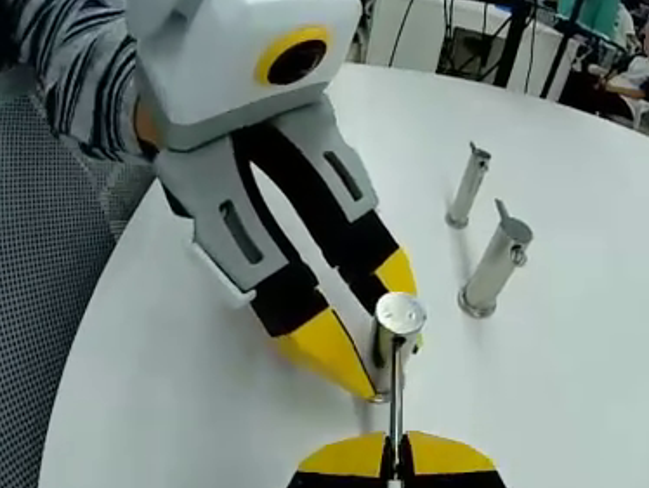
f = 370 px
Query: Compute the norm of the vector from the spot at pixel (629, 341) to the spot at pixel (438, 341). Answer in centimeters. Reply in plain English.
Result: About 15.5 centimeters, straight-line.
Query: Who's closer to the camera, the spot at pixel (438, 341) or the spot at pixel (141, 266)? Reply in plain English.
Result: The spot at pixel (438, 341).
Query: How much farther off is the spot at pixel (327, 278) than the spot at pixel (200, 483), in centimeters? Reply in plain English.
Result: I'd say 9.0 centimeters.
